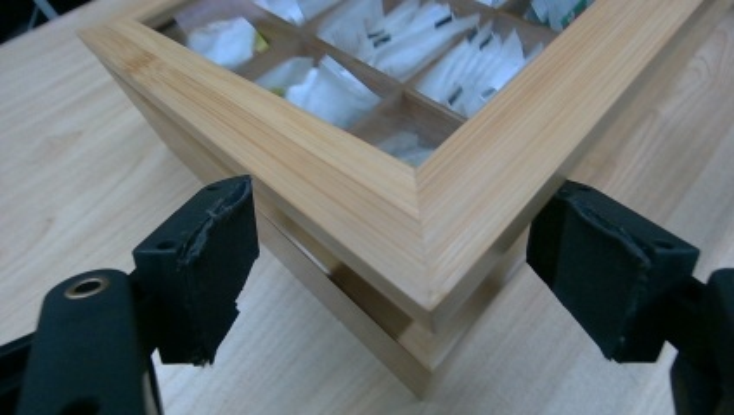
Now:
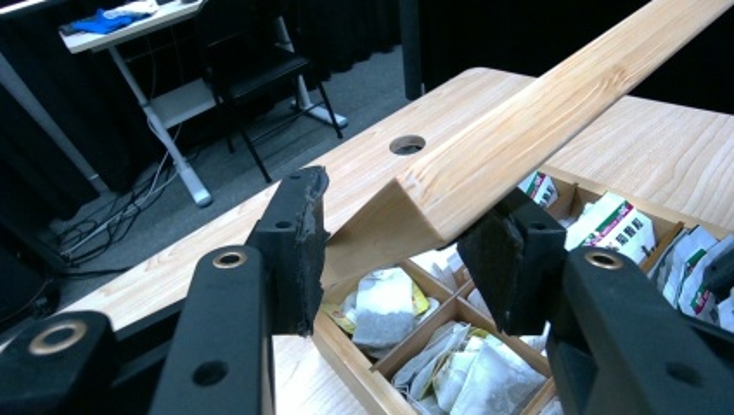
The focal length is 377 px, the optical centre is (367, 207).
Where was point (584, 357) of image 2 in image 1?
on the gripper
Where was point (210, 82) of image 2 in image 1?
out of view
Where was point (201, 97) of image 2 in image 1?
out of view
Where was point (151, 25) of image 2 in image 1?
out of view
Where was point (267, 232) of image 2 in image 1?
on the gripper
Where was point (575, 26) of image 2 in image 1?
out of view
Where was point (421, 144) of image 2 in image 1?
out of view
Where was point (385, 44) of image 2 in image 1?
out of view
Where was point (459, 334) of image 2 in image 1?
[297, 67]
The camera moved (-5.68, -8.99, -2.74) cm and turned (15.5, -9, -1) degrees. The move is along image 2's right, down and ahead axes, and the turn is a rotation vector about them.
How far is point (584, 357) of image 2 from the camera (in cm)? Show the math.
In image 1: it moves with the camera, so can't triangulate
Depth: about 7.3 cm
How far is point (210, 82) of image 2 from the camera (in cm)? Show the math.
In image 1: out of view, so can't triangulate
Depth: about 155.3 cm
